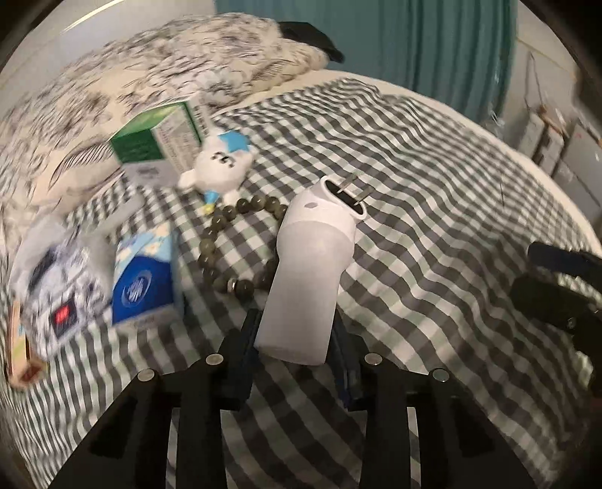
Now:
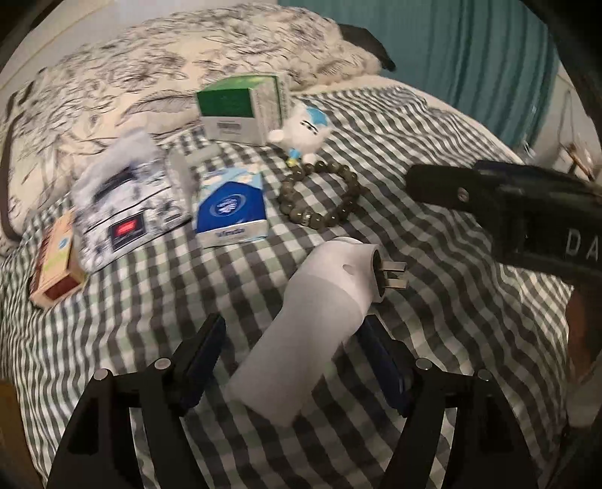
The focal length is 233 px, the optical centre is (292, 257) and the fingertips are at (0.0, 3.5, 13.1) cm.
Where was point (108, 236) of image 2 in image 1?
[50, 324]
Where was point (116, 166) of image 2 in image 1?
[37, 255]
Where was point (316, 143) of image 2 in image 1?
[235, 177]
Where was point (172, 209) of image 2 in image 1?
[96, 291]
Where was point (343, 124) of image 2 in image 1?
[277, 139]
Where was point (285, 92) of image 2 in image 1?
[202, 117]
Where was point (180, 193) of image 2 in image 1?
[98, 272]
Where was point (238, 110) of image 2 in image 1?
[149, 153]
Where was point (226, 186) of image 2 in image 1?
[133, 263]
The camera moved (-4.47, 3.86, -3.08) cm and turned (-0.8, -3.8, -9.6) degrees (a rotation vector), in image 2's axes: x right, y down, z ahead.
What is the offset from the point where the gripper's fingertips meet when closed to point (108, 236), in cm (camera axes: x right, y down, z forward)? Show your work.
Same point in image 1: (50, 324)
Lens distortion: too large to triangulate
Depth ≈ 14.9 cm
Right of the camera ≈ -15.5 cm
Down from the camera ≈ -1.8 cm
Offset = (right, down, depth) - fingertips = (-15.5, -1.8, 14.9) - (0.0, 3.5, 13.1) = (-15.5, -5.3, 1.8) cm
Would the fingertips close on that exact spot? no
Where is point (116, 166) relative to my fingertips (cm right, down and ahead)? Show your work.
Same point in image 1: (37, 255)
Lens distortion: too large to triangulate
Depth ≈ 14.1 cm
Right of the camera ≈ -14.6 cm
Down from the camera ≈ -7.6 cm
Offset = (right, down, depth) - fingertips = (-14.6, -7.6, 14.1) - (0.0, 3.5, 13.1) = (-14.6, -11.1, 1.0) cm
Would the fingertips close on that exact spot? no
